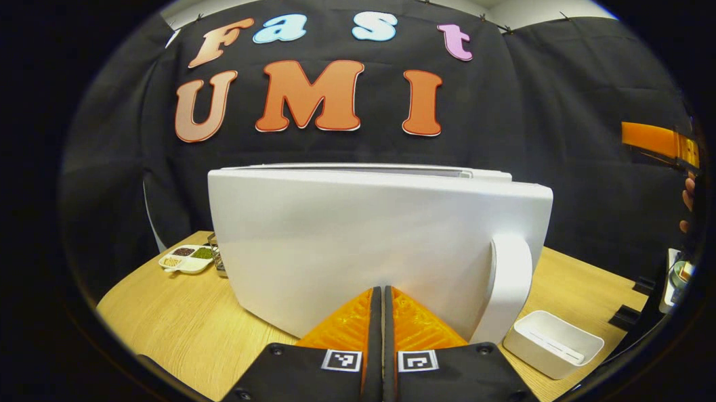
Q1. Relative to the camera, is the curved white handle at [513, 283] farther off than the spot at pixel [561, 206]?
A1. no

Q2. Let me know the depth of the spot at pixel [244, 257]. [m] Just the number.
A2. 0.220

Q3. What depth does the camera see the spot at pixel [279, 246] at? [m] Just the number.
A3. 0.186

